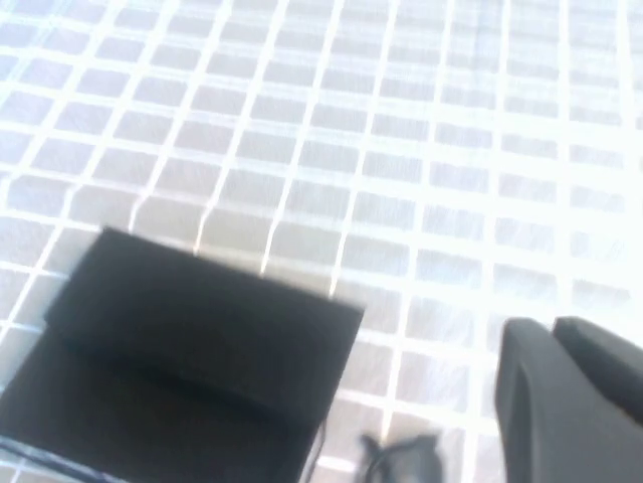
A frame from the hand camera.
Q1. What is the depth value of the case at (x=192, y=352)? A rough figure will do.
A1. Roughly 337 millimetres

Q2. what is distance between the case at (x=192, y=352) and point (x=292, y=167)
A rough figure will do.
A2. Roughly 181 millimetres

Q3. Which sits closer to the camera, point (x=140, y=432) or point (x=292, y=167), in this frame?
A3. Point (x=140, y=432)

